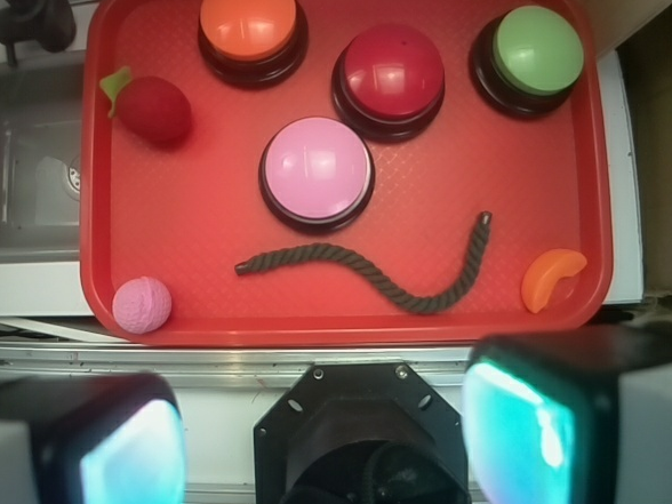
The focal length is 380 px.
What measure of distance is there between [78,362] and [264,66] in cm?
27.2

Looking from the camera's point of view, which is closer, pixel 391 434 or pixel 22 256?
pixel 391 434

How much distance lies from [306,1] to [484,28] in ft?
0.47

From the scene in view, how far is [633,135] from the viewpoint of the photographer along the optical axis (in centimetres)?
31.5

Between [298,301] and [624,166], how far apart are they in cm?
30.0

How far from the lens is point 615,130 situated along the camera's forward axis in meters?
0.31

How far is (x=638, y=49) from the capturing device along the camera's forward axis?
310 millimetres

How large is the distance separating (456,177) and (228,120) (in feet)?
0.61

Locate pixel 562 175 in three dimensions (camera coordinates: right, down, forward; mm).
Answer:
(187, -63, 307)

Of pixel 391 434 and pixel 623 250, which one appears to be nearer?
pixel 391 434

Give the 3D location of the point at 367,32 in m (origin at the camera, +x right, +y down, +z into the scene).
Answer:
(0.023, -0.158, 0.269)

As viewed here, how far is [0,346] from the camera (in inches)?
10.97

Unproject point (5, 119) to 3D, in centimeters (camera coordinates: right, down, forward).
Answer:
(-28.4, -11.5, 29.4)

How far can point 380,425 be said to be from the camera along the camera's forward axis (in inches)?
8.50

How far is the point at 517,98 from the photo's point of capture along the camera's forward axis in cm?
29.0

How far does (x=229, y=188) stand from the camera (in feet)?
0.96

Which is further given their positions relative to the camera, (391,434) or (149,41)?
(149,41)

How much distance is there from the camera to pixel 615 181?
31.3 centimetres

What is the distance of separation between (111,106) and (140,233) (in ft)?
0.34

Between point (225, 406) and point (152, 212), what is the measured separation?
0.16 m

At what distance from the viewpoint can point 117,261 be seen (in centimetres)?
28.7
